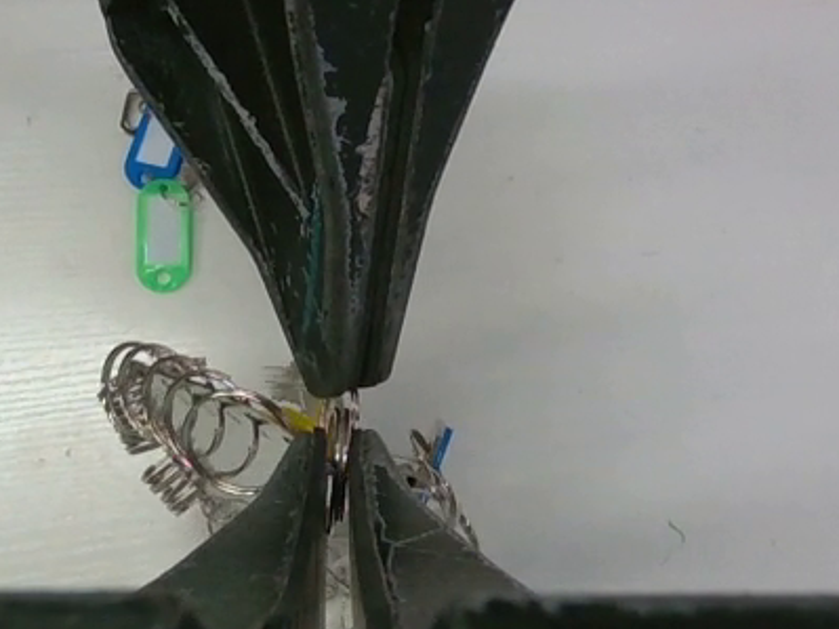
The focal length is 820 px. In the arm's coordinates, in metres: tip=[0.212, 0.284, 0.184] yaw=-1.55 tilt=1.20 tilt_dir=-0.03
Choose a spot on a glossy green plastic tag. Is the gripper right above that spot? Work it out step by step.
Glossy green plastic tag: at (165, 238)
Spot straight below the gripper: (283, 532)
Gap right in the picture ≈ -0.053 m
Gap up in the picture ≈ 0.118 m
Picture right, in the arm's axes = (cos(yaw), sin(yaw)) = (cos(-1.55), sin(-1.55)) = (0.021, -1.000)
Picture up, in the arm's axes = (-sin(yaw), cos(yaw)) = (1.000, 0.021)
Move = gap right × picture right + gap up × picture up = -0.053 × (0.021, -1.000) + 0.118 × (1.000, 0.021) = (0.117, 0.055) m
New position = tip + move = (0.212, 0.284) + (0.117, 0.055) = (0.329, 0.339) m
Length of the move = √(0.117² + 0.055²) = 0.129 m
Lined up (within 0.02 m)? 0.129 ≥ 0.02, so no
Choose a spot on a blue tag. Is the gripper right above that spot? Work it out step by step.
Blue tag: at (154, 156)
Spot straight below the gripper: (283, 532)
Gap right in the picture ≈ -0.059 m
Gap up in the picture ≈ 0.155 m
Picture right, in the arm's axes = (cos(yaw), sin(yaw)) = (cos(-1.55), sin(-1.55)) = (0.021, -1.000)
Picture up, in the arm's axes = (-sin(yaw), cos(yaw)) = (1.000, 0.021)
Move = gap right × picture right + gap up × picture up = -0.059 × (0.021, -1.000) + 0.155 × (1.000, 0.021) = (0.154, 0.062) m
New position = tip + move = (0.212, 0.284) + (0.154, 0.062) = (0.366, 0.346) m
Length of the move = √(0.154² + 0.062²) = 0.166 m
Lined up (within 0.02 m)? 0.166 ≥ 0.02, so no
